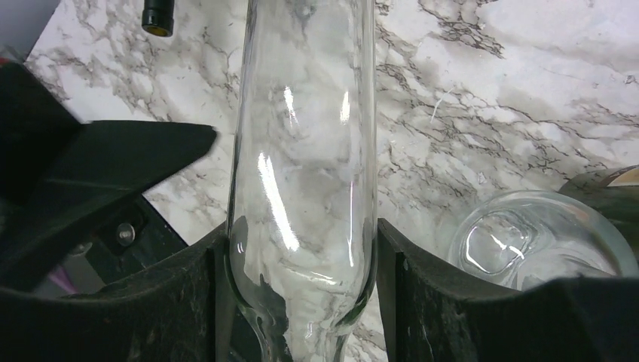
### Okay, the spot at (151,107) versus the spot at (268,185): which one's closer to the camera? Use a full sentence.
Of the spot at (151,107) and the spot at (268,185), the one in front from the camera's view is the spot at (268,185).

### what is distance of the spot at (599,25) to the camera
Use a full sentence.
From the viewpoint of this photo, the spot at (599,25) is 28.7 centimeters away.

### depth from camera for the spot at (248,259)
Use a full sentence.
In this image, the depth of the spot at (248,259) is roughly 12.4 centimeters.

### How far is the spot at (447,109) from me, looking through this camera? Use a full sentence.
As far as I can tell, the spot at (447,109) is 32.2 centimeters from the camera.

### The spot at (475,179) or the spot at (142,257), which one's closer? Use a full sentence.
Between the spot at (142,257) and the spot at (475,179), the one more in the foreground is the spot at (475,179).

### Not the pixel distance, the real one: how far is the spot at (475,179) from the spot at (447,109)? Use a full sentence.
From the spot at (475,179) to the spot at (447,109) it is 7.4 centimeters.

